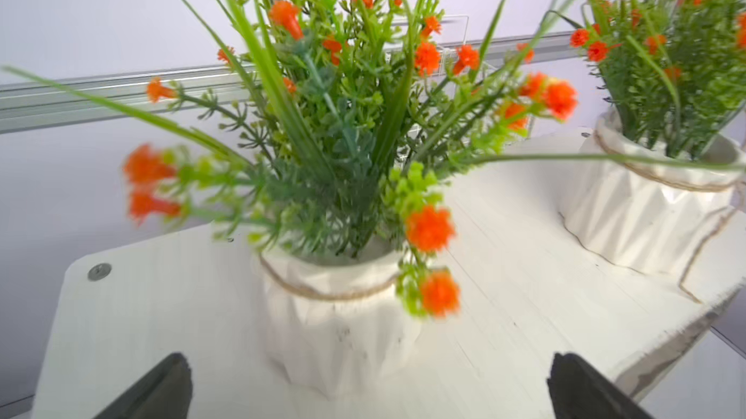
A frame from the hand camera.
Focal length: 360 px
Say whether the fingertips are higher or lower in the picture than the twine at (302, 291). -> lower
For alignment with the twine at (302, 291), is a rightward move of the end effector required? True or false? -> false
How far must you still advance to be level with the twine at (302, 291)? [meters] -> 0.045 meters
